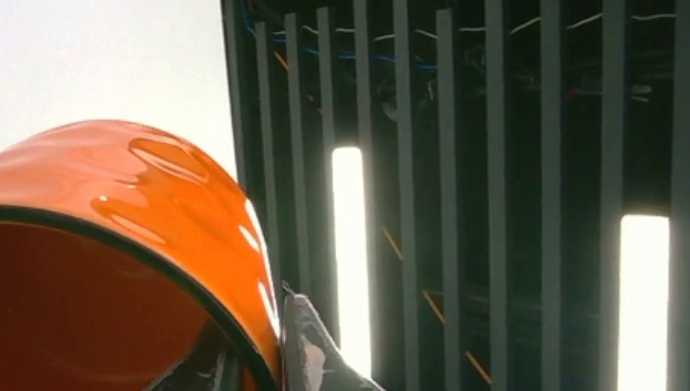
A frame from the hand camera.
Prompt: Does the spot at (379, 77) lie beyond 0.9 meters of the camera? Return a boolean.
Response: true

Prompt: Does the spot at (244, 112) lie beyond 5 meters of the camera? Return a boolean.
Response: false

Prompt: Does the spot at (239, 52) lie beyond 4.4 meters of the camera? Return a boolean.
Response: false

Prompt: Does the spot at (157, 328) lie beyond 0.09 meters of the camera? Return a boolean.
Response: true

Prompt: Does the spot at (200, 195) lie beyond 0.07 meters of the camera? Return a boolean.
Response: true

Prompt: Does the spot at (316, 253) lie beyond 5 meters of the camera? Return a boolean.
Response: false

